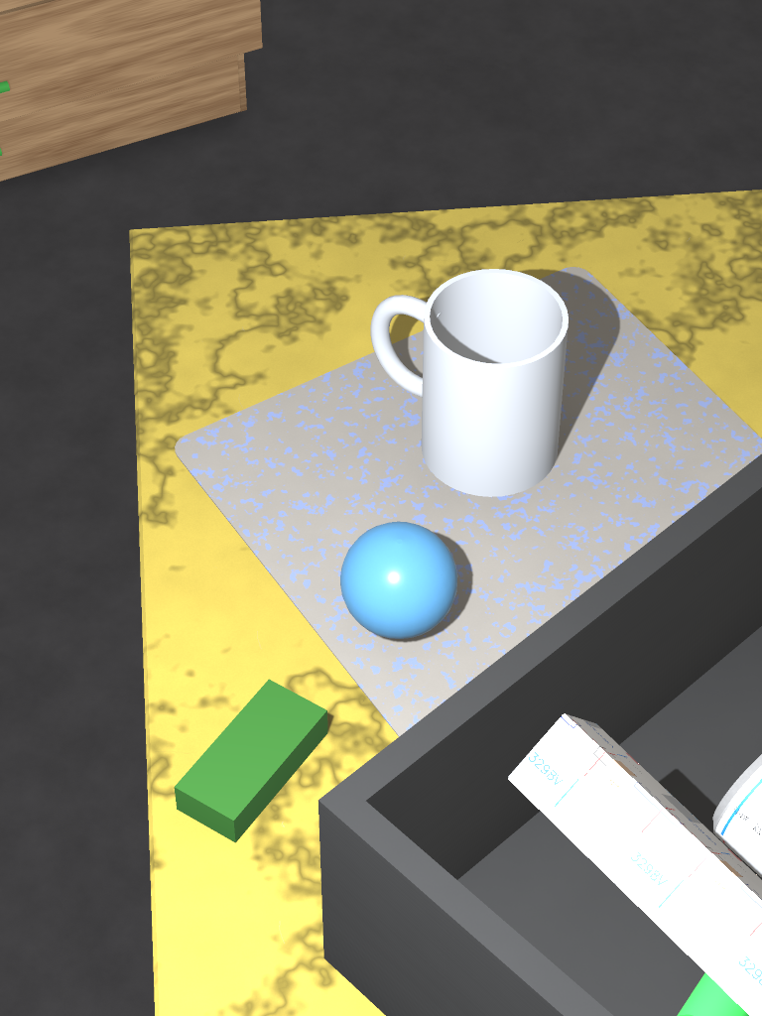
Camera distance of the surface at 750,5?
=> Around 287.8cm
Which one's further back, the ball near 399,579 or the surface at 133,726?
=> The surface at 133,726
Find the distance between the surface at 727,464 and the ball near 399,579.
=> Around 21.7cm
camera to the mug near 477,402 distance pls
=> Around 111.8cm
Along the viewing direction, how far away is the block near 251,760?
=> Around 103.5cm
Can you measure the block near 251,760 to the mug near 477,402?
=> Around 21.6cm
